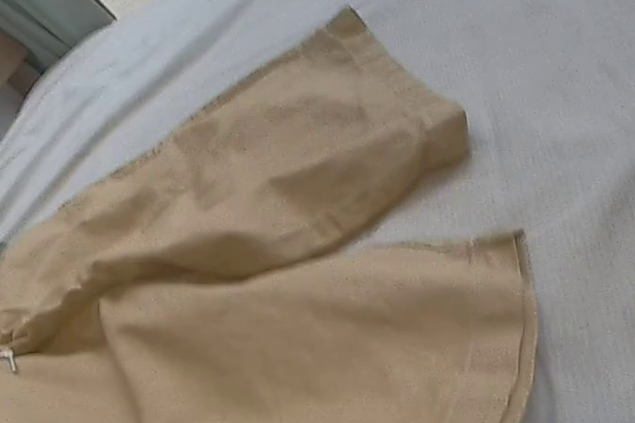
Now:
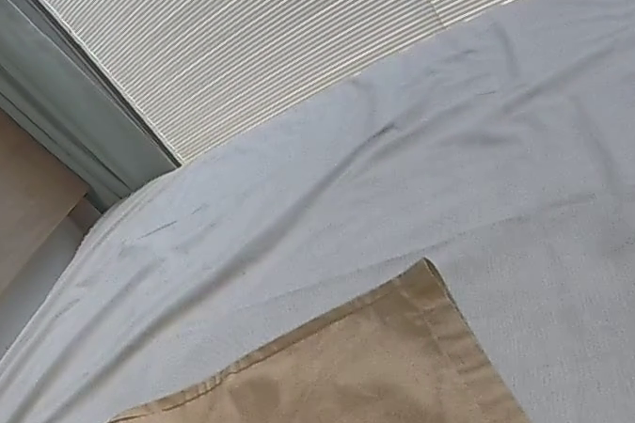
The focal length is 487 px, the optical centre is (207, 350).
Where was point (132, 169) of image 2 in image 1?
[70, 27]
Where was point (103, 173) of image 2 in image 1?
[41, 33]
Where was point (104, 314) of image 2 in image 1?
[52, 144]
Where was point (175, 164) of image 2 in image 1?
[112, 18]
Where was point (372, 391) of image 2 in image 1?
[300, 105]
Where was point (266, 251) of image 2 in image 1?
[204, 50]
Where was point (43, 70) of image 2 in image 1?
out of view
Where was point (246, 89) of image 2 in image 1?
out of view
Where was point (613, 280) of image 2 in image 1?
out of view
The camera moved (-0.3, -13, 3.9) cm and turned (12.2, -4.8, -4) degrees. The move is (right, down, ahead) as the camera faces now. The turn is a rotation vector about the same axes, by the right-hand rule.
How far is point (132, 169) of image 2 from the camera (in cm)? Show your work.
Match in image 1: (70, 27)
Lens distortion: too large to triangulate
Depth ≈ 126.8 cm
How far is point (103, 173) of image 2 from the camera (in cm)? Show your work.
Match in image 1: (41, 33)
Lens distortion: too large to triangulate
Depth ≈ 129.9 cm
